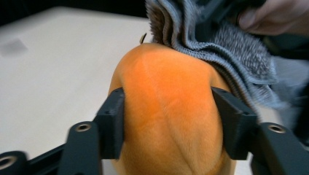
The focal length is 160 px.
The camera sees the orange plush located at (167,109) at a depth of 79 mm.
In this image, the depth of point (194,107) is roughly 80 mm.
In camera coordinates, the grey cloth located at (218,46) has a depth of 124 mm.
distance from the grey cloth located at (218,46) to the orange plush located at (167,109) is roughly 77 mm
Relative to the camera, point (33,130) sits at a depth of 188 mm.
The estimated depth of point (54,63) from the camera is 290 mm.
